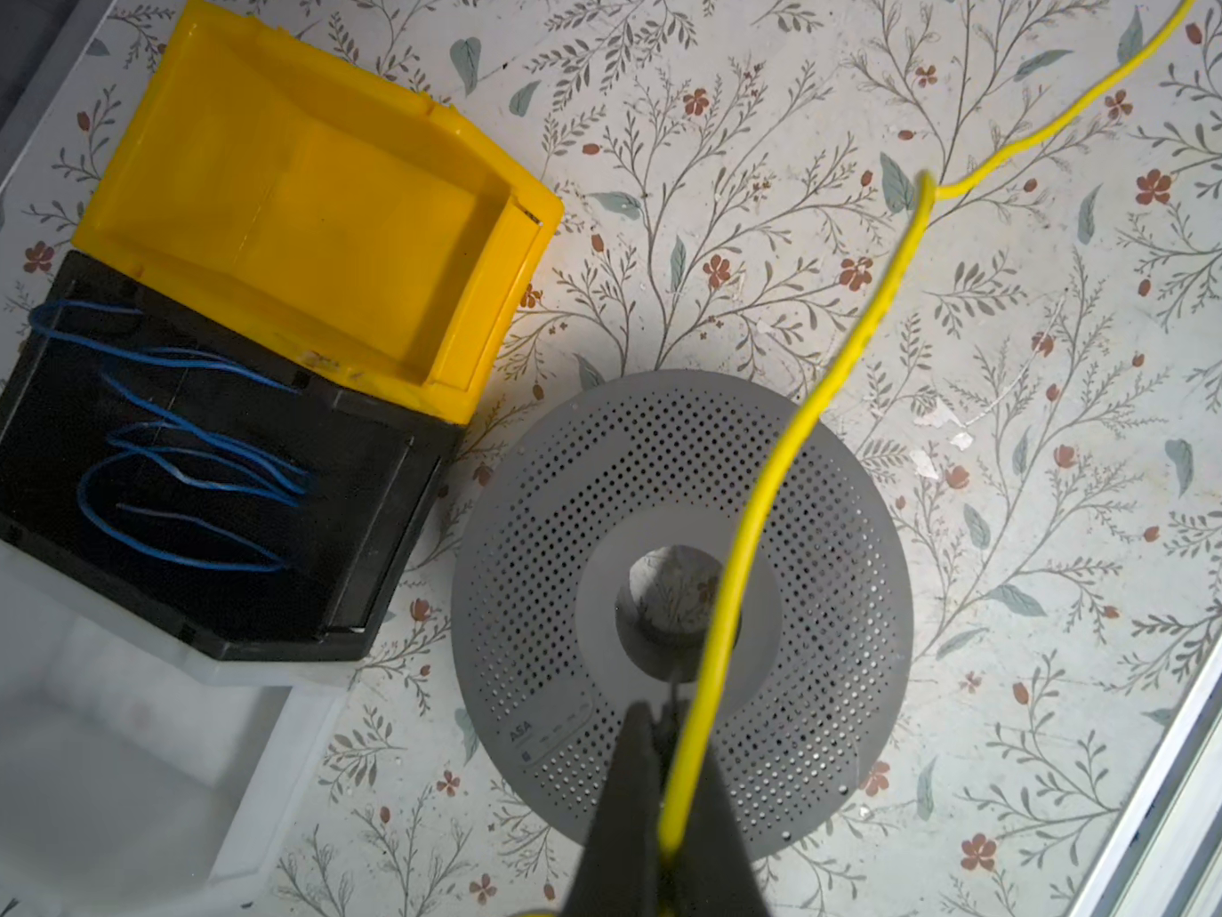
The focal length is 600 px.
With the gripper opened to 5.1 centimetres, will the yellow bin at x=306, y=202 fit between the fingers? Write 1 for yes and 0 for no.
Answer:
0
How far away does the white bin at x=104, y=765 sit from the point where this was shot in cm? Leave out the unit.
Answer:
31.3
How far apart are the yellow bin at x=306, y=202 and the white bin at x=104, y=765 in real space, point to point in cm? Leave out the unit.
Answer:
29.9
